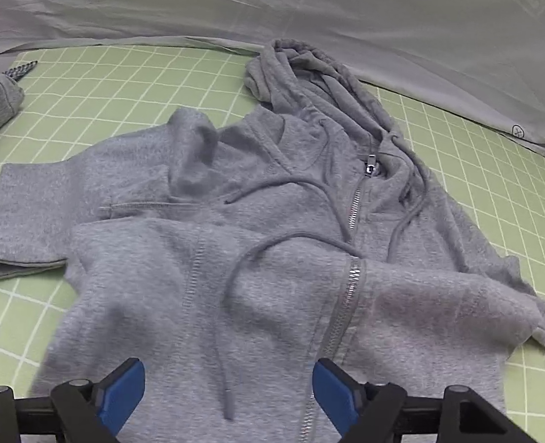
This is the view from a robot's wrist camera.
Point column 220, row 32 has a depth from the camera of 0.52 metres.
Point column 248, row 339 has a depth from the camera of 0.22 metres.
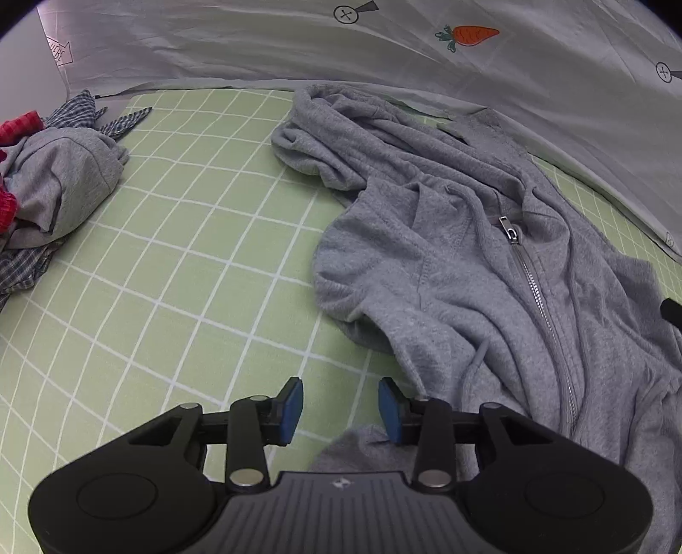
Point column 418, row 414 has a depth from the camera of 0.10 metres.
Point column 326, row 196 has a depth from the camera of 0.25 metres.
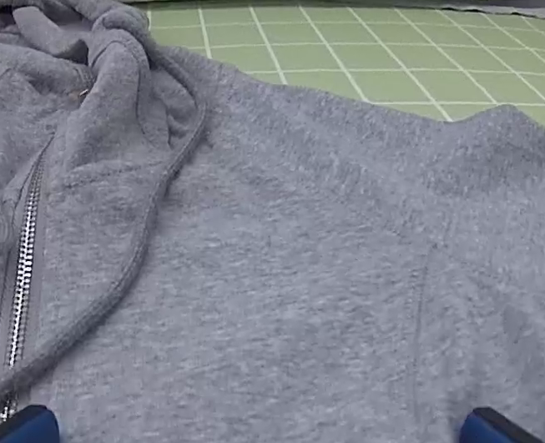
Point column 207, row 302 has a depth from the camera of 0.19 metres.
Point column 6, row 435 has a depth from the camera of 0.11 metres.
